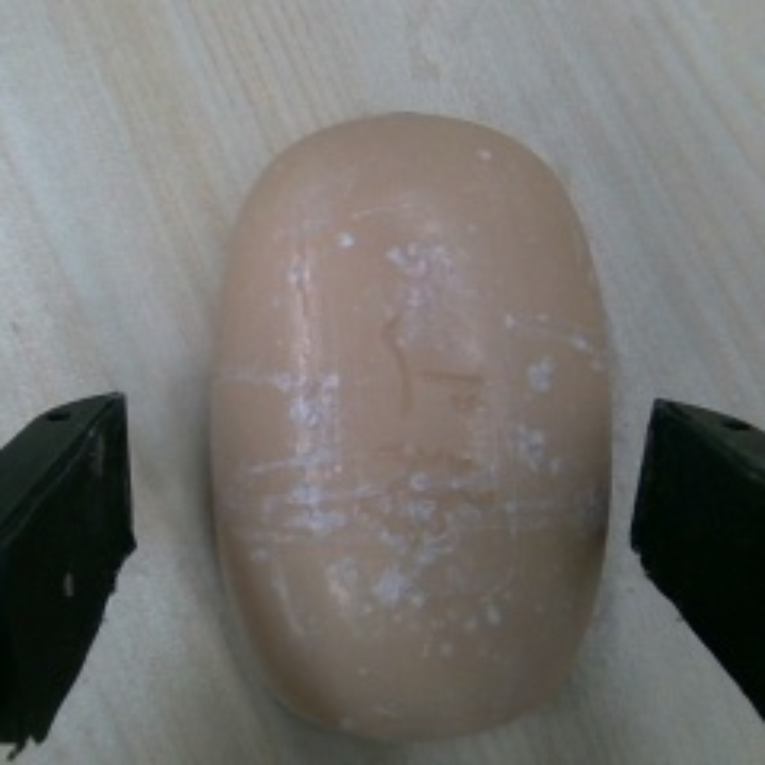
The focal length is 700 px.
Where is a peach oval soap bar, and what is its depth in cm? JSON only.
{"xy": [412, 390], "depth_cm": 9.3}
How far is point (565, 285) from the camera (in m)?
0.097
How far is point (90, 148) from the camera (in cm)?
11.8
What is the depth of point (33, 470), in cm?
7.2
